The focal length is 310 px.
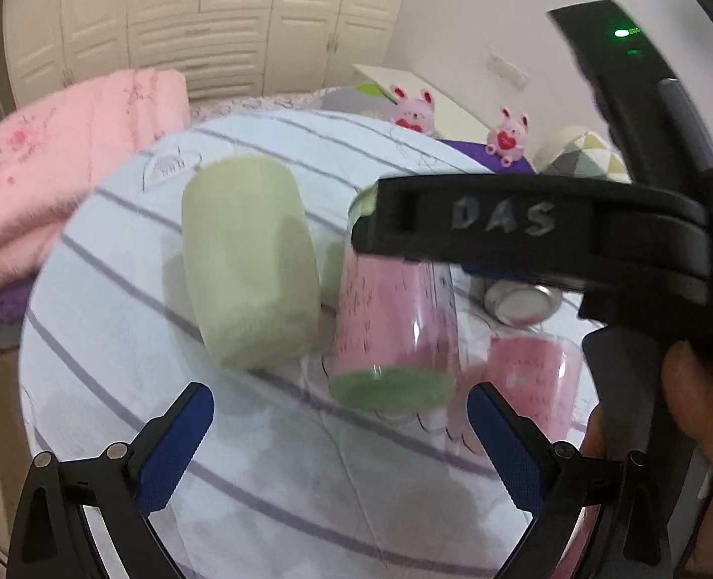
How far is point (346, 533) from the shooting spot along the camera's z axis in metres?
0.126

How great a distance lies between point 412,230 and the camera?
0.241 ft

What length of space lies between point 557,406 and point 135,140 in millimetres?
915

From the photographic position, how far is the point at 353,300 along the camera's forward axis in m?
0.148

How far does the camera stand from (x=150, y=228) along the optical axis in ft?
0.655

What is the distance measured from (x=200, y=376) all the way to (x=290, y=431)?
60 mm

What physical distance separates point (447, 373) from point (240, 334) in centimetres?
9.3

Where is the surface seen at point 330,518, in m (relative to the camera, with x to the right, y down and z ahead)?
(-0.012, 0.120, 0.130)

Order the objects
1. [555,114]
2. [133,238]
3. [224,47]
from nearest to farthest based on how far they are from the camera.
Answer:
[133,238] < [555,114] < [224,47]

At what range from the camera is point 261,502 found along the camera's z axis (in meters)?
0.126

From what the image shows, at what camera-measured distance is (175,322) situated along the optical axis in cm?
16.8

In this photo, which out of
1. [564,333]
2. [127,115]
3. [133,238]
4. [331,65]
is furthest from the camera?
[331,65]

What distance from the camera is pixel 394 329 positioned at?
133mm

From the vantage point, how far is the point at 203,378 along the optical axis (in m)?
0.155

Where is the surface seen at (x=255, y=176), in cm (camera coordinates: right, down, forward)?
(-5.4, -6.2, 15.4)

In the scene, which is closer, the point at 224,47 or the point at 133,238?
the point at 133,238

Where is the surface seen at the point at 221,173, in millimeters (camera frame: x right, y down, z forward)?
(-72, -64, 148)

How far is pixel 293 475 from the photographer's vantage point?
0.139 m

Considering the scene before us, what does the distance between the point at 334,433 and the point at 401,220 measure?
5.12 inches

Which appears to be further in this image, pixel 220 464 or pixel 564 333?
pixel 564 333

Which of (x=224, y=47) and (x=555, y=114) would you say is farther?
(x=224, y=47)

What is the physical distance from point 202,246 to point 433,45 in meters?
1.827

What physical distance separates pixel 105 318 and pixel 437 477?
233 mm
